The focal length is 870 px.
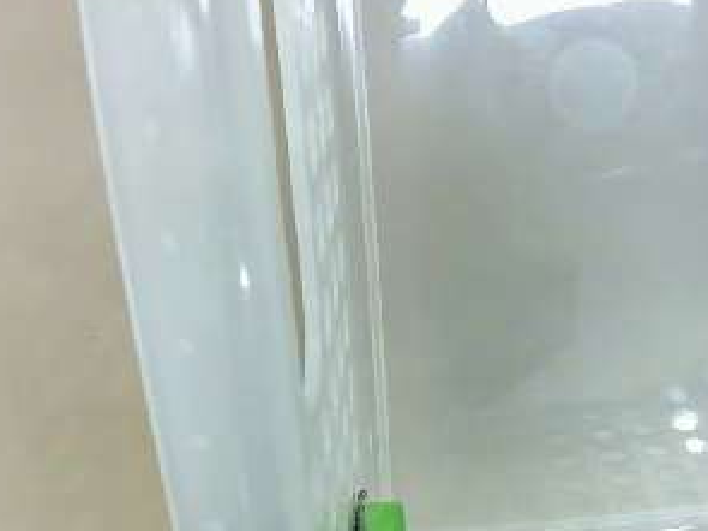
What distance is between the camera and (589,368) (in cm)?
19.6

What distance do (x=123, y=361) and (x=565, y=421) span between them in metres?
0.10

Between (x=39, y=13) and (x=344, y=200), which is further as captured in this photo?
(x=344, y=200)

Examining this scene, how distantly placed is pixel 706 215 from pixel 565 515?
79mm

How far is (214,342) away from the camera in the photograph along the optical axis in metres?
0.08

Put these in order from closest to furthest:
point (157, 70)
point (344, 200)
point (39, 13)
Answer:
1. point (157, 70)
2. point (39, 13)
3. point (344, 200)

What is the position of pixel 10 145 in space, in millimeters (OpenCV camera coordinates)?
(-69, -25, 166)

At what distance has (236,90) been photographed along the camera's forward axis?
0.07 m

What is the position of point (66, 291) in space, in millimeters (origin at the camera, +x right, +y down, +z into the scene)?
(-61, 5, 176)

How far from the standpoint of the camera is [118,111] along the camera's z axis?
0.214ft

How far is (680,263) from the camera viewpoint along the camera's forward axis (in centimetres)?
18.6

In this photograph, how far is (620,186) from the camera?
0.592 feet

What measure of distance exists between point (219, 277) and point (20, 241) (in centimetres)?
11.5

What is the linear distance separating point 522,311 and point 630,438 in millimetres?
42

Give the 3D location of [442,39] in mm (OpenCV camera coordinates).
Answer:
(18, -45, 170)

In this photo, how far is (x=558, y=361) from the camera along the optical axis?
0.20 meters

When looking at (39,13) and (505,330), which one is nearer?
(39,13)

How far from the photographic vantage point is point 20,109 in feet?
0.53

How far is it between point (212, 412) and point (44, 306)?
0.11m

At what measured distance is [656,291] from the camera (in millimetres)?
189

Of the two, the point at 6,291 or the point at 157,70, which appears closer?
the point at 157,70

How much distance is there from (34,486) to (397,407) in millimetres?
89

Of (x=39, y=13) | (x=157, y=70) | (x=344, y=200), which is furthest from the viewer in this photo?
(x=344, y=200)
